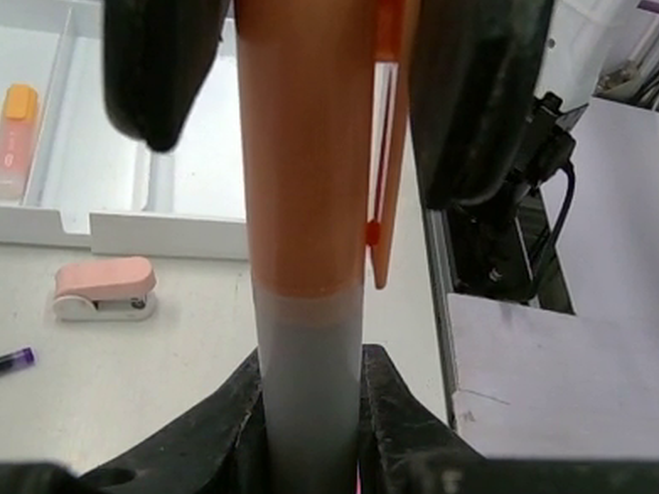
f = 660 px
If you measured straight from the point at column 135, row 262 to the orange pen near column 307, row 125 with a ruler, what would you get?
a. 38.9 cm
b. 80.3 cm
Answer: a.
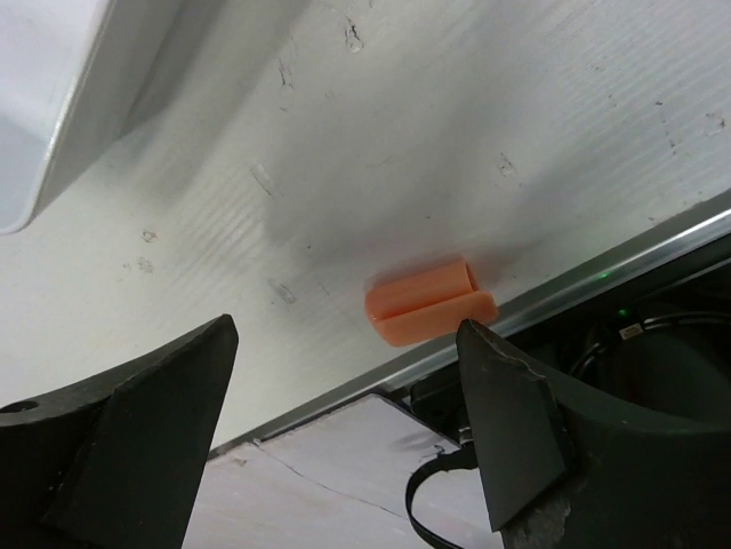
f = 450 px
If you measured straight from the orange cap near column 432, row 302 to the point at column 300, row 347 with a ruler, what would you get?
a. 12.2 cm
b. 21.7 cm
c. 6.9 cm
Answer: c.
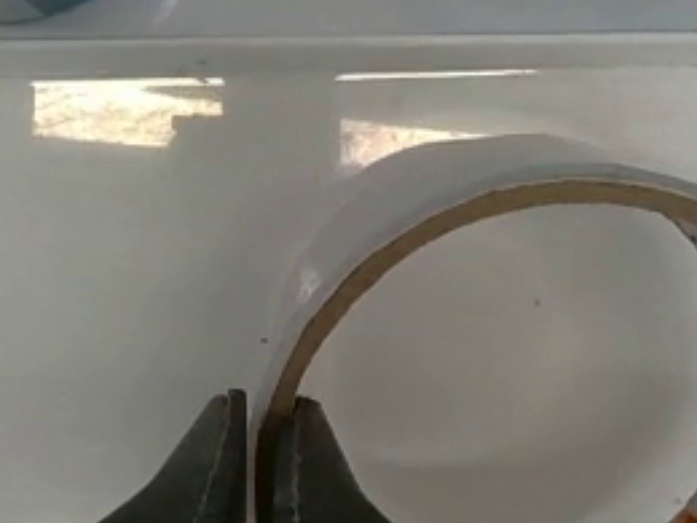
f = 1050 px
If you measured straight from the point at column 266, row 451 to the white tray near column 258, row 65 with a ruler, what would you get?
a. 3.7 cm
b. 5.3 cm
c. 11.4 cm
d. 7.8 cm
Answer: d.
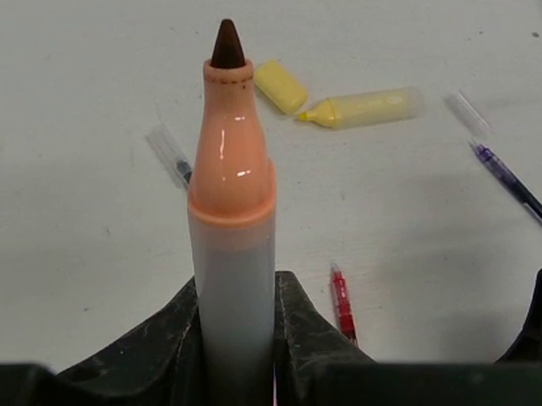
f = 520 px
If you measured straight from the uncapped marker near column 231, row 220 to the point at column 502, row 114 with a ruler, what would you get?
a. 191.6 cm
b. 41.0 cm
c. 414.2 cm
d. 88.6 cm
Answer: b.
